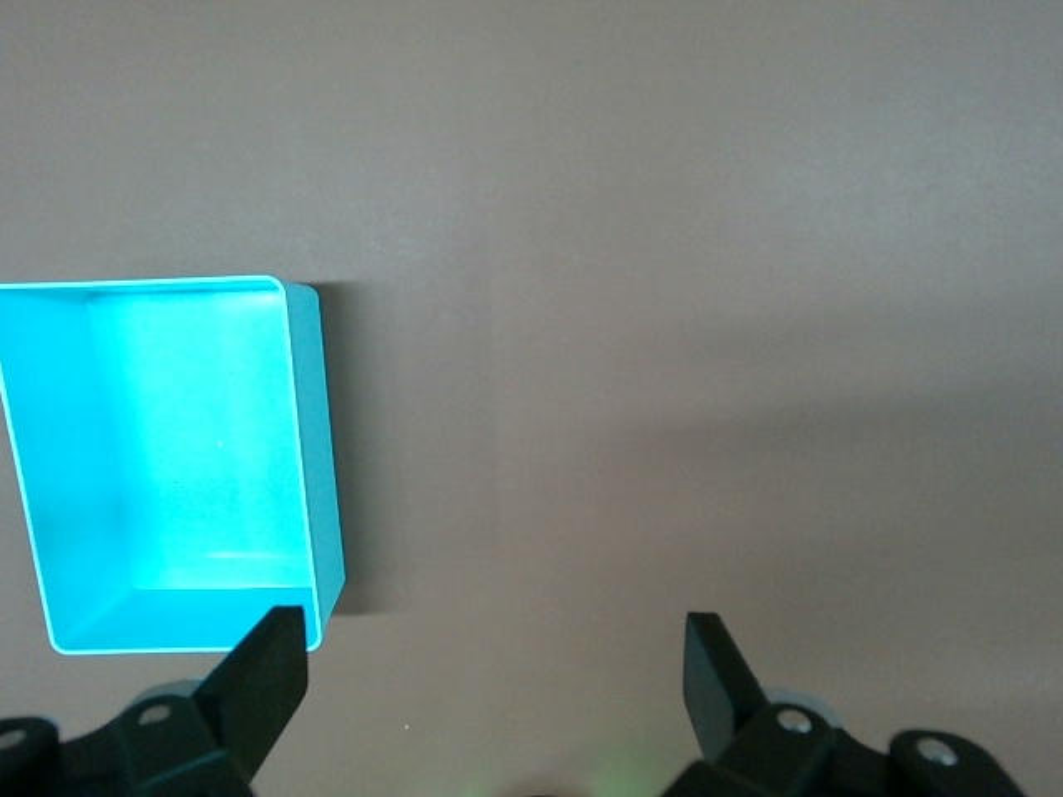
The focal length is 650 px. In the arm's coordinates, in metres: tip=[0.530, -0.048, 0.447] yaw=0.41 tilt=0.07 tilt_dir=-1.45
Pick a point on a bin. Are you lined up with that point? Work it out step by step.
Bin: pixel (314, 432)
Going straight down, the gripper lands at: (535, 398)
Gap right in the picture ≈ -0.195 m
Gap up in the picture ≈ -0.019 m
Picture right, in the arm's axes = (cos(yaw), sin(yaw)) = (cos(0.41), sin(0.41)) = (0.917, 0.399)
Picture up, in the arm's axes = (-sin(yaw), cos(yaw)) = (-0.399, 0.917)
Move = gap right · picture right + gap up · picture up = -0.195 · (0.917, 0.399) + (-0.019) · (-0.399, 0.917) = (-0.171, -0.095) m
New position = tip + move = (0.530, -0.048) + (-0.171, -0.095) = (0.359, -0.143) m
Distance to move = √((-0.171)² + (-0.095)²) = 0.196 m
Lined up (within 0.02 m)? 0.196 ≥ 0.02, so no
